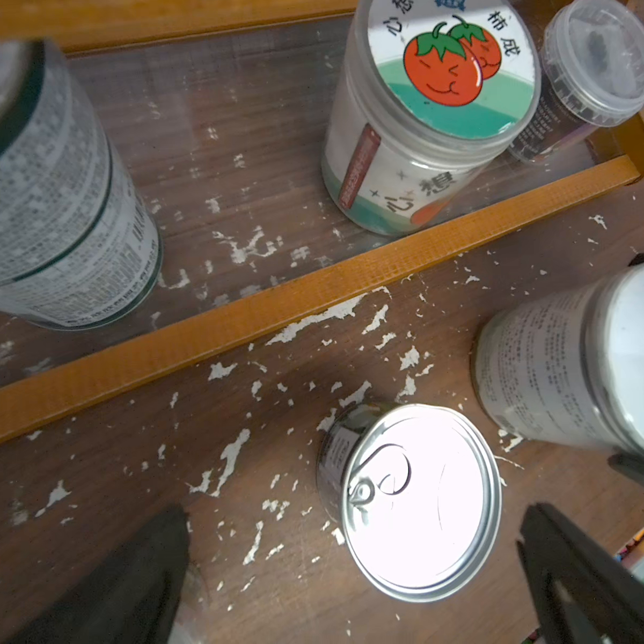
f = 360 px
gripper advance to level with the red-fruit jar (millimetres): 107
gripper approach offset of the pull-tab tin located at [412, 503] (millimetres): 43
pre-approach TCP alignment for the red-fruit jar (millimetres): right by 39 and up by 104
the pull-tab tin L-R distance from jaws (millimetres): right by 26
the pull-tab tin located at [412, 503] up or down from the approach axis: down
